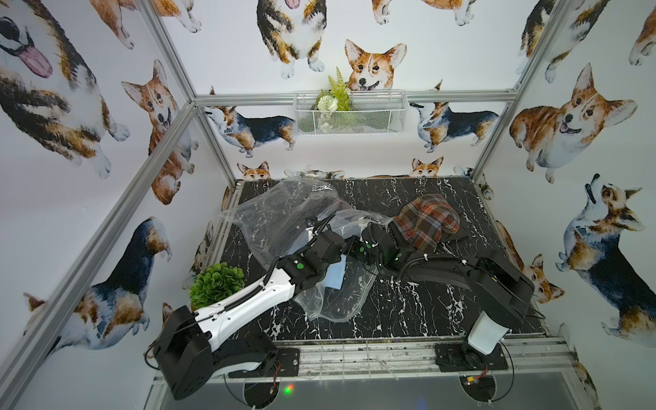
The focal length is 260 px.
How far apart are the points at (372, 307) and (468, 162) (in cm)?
82.1
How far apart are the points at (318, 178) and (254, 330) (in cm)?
69.3
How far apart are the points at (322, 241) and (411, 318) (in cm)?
46.3
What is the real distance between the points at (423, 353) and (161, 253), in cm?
84.6
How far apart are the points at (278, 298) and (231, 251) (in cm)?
56.8
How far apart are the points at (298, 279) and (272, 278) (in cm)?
5.4
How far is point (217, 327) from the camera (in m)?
0.426
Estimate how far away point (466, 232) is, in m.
1.023
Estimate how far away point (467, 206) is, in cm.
113.9
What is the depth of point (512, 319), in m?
0.478
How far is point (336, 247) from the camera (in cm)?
61.2
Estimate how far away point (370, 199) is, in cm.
116.8
